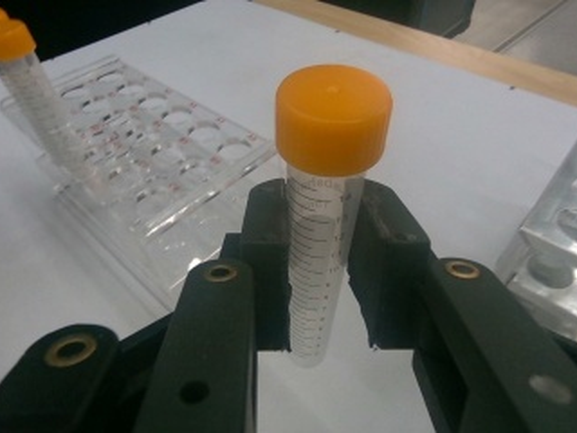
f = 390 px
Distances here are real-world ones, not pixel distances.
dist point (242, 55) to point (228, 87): 0.066 m
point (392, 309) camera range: 0.080 m
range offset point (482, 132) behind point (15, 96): 0.109 m
